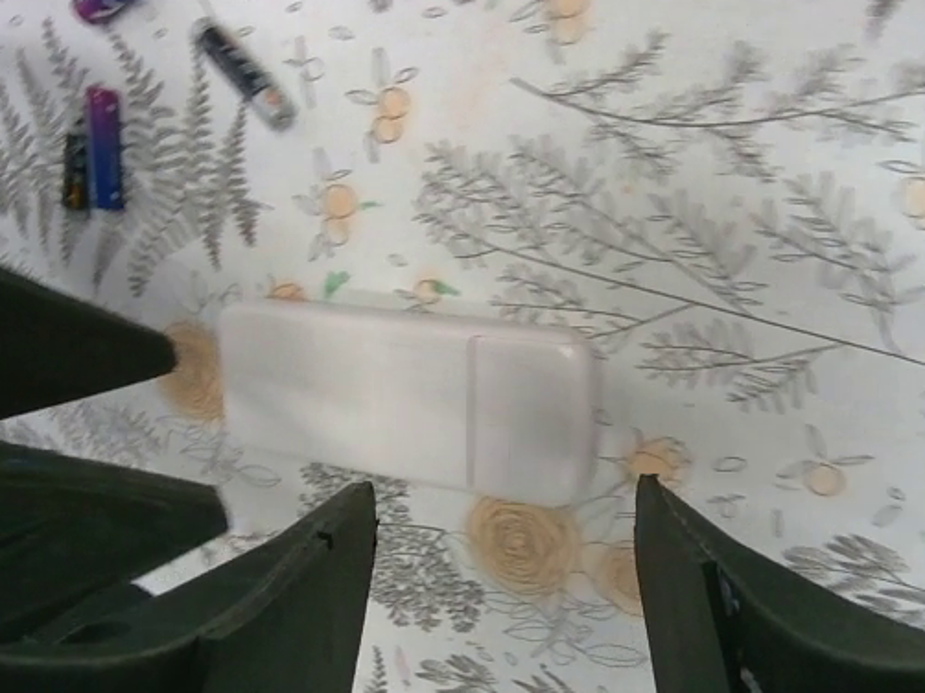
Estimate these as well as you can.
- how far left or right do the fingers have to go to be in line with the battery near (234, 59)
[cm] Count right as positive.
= -8.8
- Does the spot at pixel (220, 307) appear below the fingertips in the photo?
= no
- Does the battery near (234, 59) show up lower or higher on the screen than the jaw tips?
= higher
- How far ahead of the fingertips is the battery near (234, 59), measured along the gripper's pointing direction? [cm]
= 15.3
